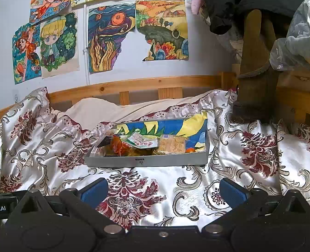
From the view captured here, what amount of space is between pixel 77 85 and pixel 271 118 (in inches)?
35.61

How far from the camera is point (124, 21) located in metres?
0.77

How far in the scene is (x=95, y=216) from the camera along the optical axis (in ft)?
0.20

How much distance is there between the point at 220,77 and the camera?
32.00 inches

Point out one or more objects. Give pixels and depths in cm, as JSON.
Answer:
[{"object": "cracker pack", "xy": [173, 143], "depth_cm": 46.3}, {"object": "white-green packet", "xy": [142, 143], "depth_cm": 48.4}, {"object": "brown boot", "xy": [254, 71], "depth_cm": 41.0}]

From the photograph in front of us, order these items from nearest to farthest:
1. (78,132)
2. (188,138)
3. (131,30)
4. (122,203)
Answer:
(122,203) → (188,138) → (78,132) → (131,30)

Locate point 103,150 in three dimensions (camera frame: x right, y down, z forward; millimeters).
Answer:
(-154, 71, 493)

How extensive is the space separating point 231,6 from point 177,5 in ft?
1.43

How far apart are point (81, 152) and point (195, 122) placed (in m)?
0.41

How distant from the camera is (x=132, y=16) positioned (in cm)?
76.2

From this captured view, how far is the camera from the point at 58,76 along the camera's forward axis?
2.734 feet

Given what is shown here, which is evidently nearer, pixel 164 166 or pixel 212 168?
pixel 212 168

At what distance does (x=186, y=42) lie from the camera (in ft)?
2.67

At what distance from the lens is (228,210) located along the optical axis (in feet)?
0.87

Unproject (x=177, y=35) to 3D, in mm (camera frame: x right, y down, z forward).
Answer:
(107, -470, 800)

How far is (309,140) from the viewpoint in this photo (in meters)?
0.27

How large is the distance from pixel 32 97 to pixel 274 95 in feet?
3.15

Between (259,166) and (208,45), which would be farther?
(208,45)
